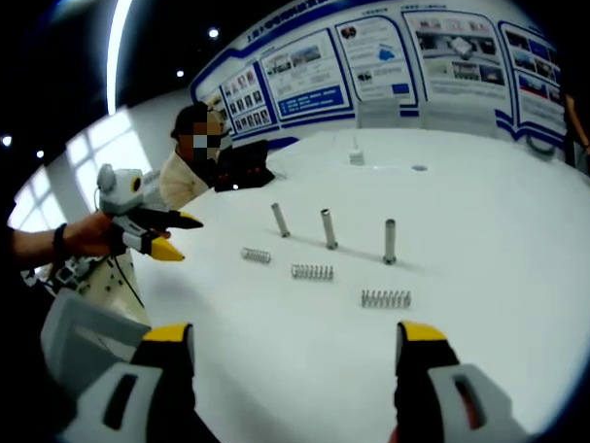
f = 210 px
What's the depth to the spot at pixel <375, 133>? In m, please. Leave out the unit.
0.851

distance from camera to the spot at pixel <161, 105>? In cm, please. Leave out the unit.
315.3

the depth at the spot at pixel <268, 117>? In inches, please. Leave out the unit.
109.6

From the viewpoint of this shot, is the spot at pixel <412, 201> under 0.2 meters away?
no

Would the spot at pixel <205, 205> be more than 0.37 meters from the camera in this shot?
yes

